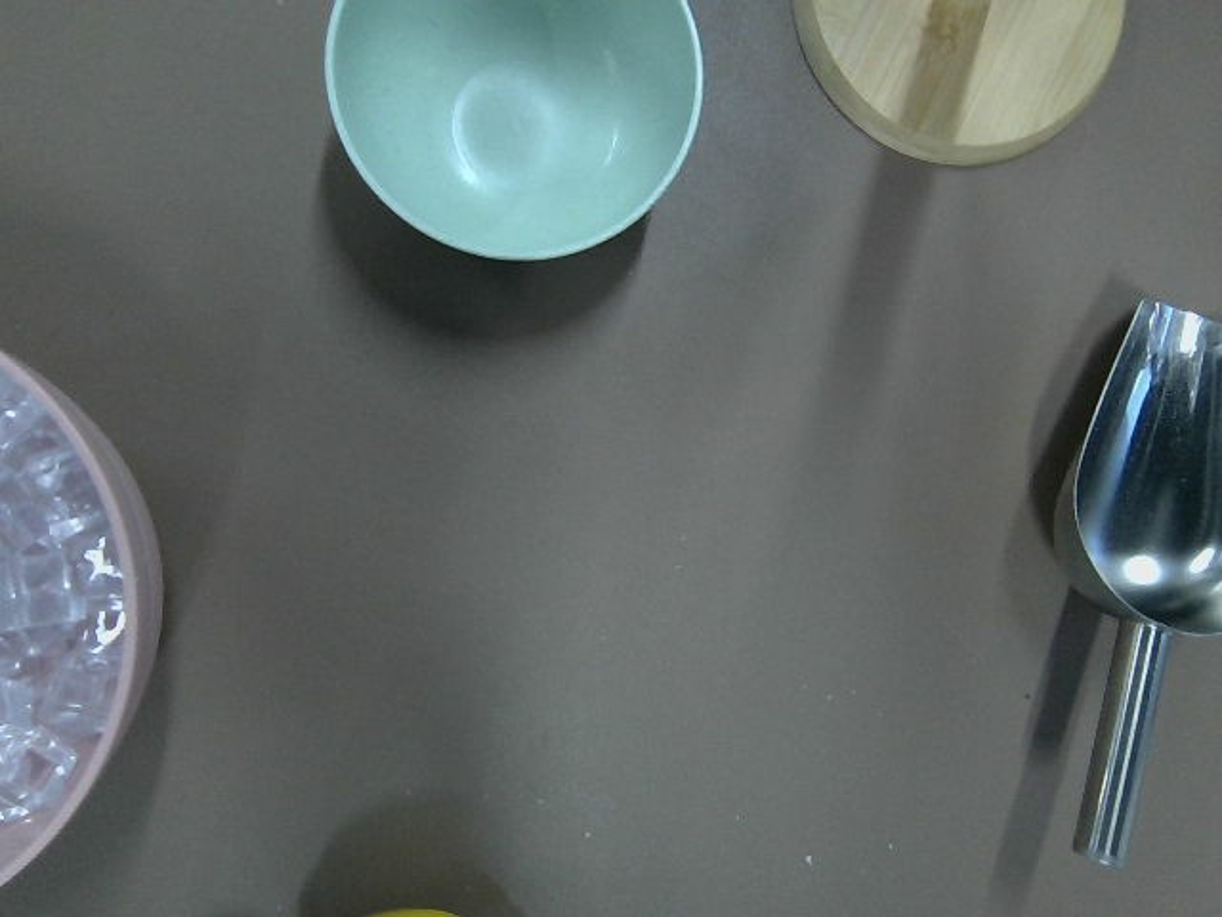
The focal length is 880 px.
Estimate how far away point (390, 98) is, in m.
0.337
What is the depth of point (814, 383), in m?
0.383
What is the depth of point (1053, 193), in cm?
39.3
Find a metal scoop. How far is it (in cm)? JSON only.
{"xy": [1138, 511], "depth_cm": 37.3}
